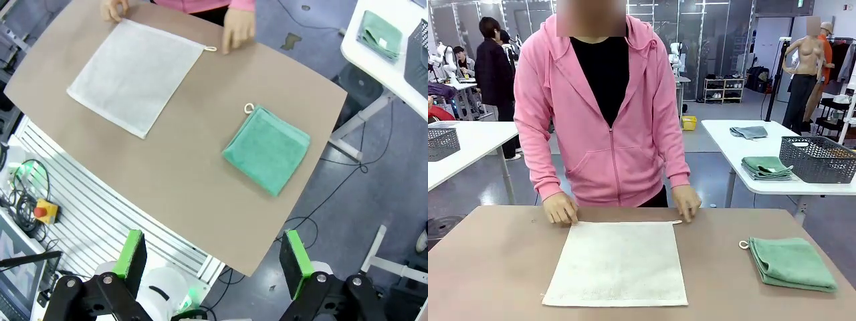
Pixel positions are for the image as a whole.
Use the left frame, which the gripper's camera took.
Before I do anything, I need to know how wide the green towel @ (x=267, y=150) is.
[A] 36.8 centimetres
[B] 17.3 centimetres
B
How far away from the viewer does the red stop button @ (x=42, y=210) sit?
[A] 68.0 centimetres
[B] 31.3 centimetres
A
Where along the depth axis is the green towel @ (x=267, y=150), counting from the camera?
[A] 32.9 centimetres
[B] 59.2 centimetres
B
